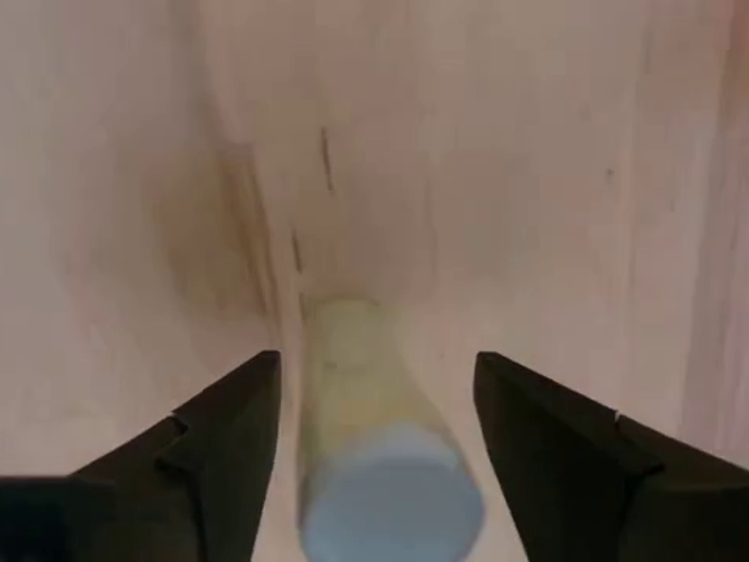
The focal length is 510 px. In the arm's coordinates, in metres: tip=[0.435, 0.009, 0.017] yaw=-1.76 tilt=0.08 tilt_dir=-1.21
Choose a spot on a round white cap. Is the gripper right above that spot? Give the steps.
Round white cap: at (376, 453)
Going straight down, the gripper lands at: (385, 370)
Offset right in the picture ≈ -0.007 m
Offset up in the picture ≈ 0.012 m (as if seen from straight overhead; perspective puts the point's pixel below the landing spot)
Picture right, in the arm's axes = (cos(yaw), sin(yaw)) = (cos(-1.76), sin(-1.76)) = (-0.188, -0.982)
Picture up, in the arm's axes = (-sin(yaw), cos(yaw)) = (0.982, -0.188)
Move = offset right × picture right + offset up × picture up = -0.007 × (-0.188, -0.982) + 0.012 × (0.982, -0.188) = (0.013, 0.005) m
Goal = tip + move = (0.435, 0.009) + (0.013, 0.005) = (0.448, 0.014) m
Distance to move = √(0.013² + 0.005²) = 0.014 m
Lined up (within 0.02 m)? 0.014 < 0.02, so yes
